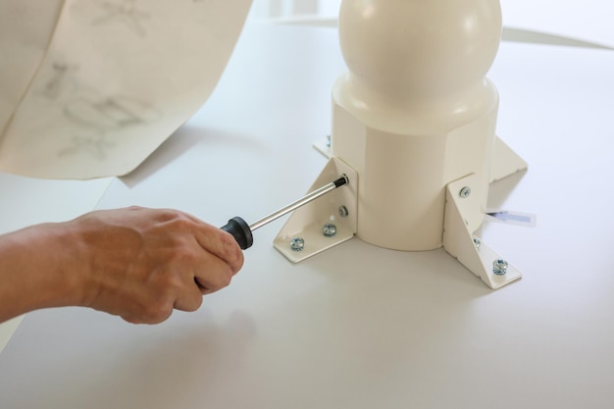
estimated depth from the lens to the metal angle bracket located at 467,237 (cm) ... 80
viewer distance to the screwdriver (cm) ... 79
